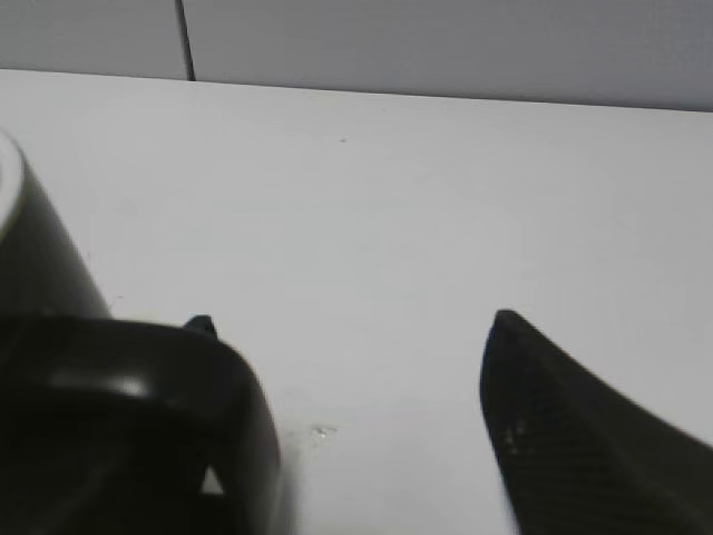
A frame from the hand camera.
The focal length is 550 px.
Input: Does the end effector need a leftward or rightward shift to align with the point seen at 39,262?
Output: left
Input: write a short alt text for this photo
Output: blurry dark shapes in front of a mostly bare, pale surface.
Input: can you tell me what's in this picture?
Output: it's a close-up of a plain whitish surface with blurry dark shapes at the lower left and lower right, a pale grey rounded object at the left edge, and a grey panel along the top.
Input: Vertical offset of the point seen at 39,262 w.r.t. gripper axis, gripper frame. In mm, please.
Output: 40 millimetres up
